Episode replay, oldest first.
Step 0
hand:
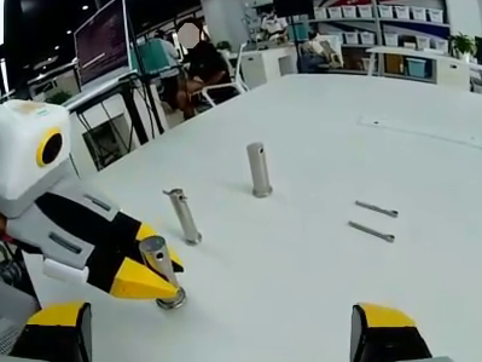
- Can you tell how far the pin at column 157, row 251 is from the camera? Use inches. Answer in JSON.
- {"answer_in": 6.3}
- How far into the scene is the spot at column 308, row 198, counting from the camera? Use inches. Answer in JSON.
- {"answer_in": 11.7}
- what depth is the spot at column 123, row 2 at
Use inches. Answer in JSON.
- {"answer_in": 20.5}
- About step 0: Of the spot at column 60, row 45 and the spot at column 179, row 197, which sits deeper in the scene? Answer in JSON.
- {"answer": "spot at column 60, row 45"}
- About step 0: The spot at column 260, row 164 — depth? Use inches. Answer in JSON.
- {"answer_in": 11.7}
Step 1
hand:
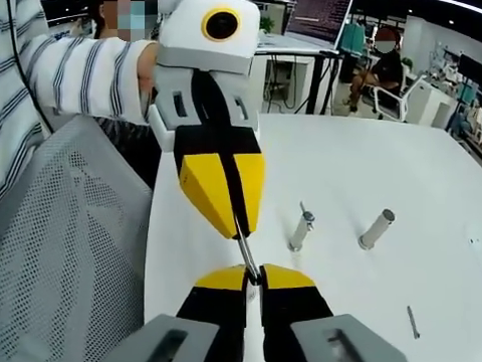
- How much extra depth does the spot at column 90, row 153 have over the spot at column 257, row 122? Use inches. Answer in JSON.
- {"answer_in": 2.8}
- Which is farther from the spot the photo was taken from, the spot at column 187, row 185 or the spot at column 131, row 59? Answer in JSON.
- {"answer": "spot at column 131, row 59"}
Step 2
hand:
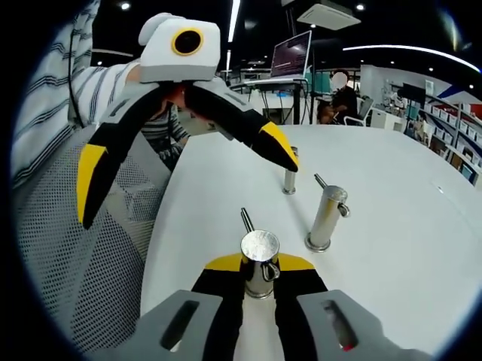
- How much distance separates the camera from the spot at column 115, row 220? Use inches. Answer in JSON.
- {"answer_in": 5.8}
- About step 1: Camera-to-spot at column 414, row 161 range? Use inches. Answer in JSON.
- {"answer_in": 16.8}
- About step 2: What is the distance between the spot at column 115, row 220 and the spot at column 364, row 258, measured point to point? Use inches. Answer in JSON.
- {"answer_in": 11.6}
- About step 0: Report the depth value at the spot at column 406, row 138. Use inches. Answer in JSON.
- {"answer_in": 15.4}
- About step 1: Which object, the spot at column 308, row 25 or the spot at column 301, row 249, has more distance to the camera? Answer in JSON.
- {"answer": "spot at column 308, row 25"}
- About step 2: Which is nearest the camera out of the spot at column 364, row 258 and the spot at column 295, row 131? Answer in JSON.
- {"answer": "spot at column 364, row 258"}
